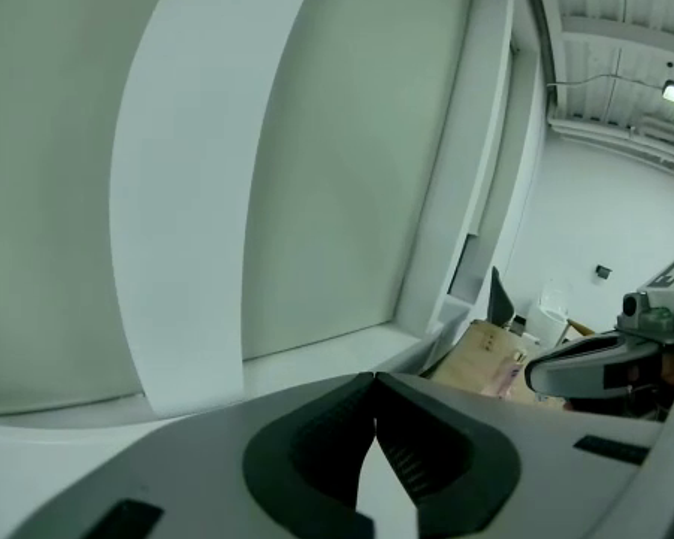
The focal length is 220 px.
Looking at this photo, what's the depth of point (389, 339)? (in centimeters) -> 99.7 cm
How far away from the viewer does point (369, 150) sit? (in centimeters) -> 65.4 cm
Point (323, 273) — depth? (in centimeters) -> 73.7 cm
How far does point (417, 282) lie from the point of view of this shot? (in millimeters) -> 1022 mm
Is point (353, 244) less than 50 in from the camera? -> yep
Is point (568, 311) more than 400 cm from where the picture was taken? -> nope
